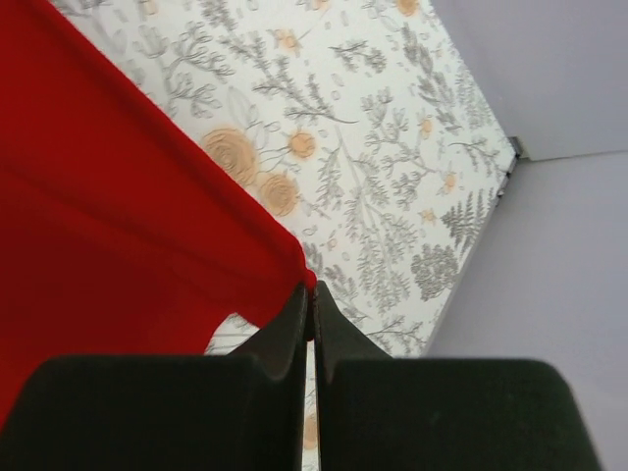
Along the camera's viewing axis, how much farther is the surface at 390,322 than the surface at 300,170? Round it. Don't use digits.
=> Six centimetres
Of the two, the surface at 116,72 and the surface at 587,288, which one is farther back?
=> The surface at 587,288
20 centimetres — is the surface at 434,231 closer than that to the camera?
=> Nope
Which of the two, the surface at 251,132 or the surface at 524,245, is further from the camera?
=> The surface at 524,245
